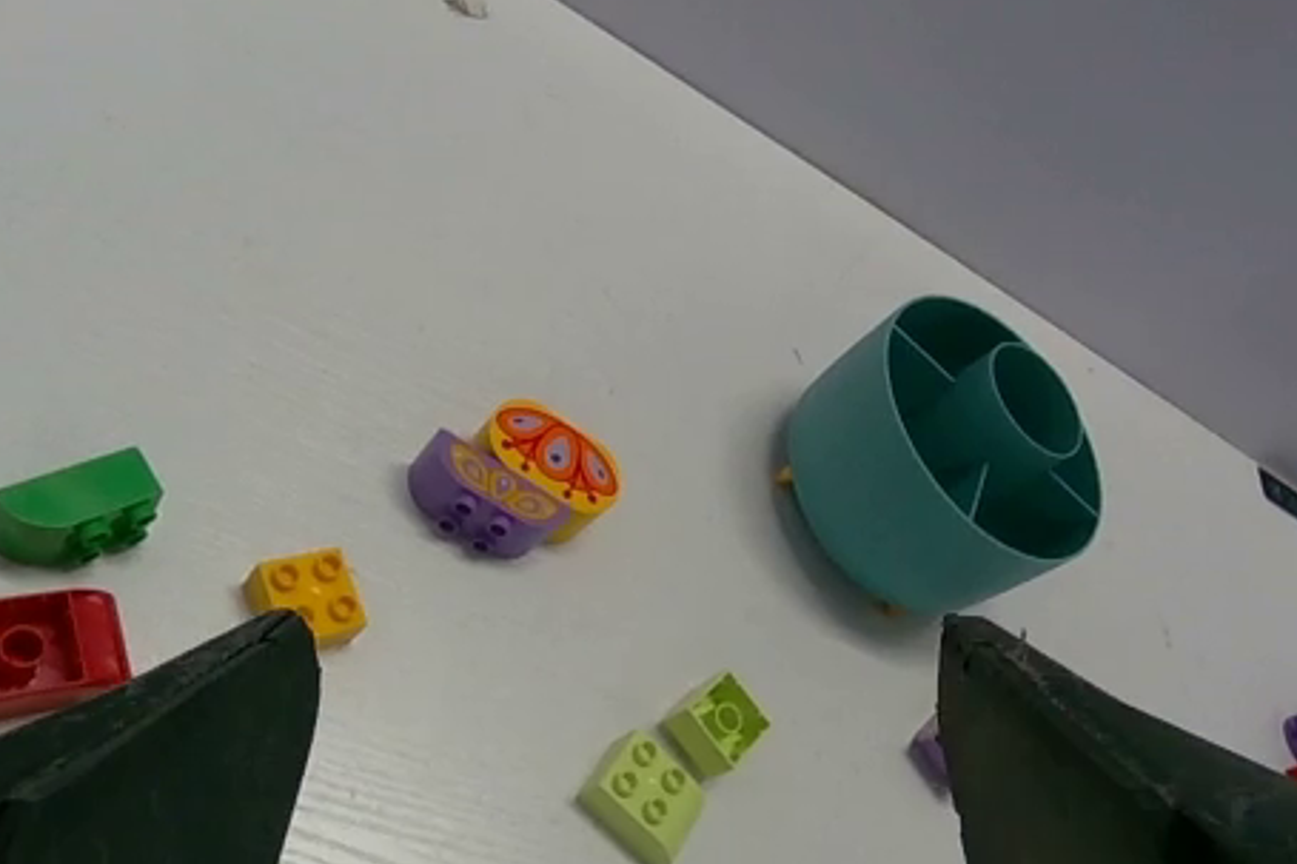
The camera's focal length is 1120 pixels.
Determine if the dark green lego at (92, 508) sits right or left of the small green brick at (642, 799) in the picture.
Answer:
Left.
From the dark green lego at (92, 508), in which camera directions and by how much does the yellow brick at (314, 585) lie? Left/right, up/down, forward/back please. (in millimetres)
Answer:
Right 58 mm, down 27 mm and forward 43 mm.
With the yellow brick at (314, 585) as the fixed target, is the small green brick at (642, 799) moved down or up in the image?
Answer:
Up.
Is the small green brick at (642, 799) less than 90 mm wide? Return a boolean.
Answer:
True
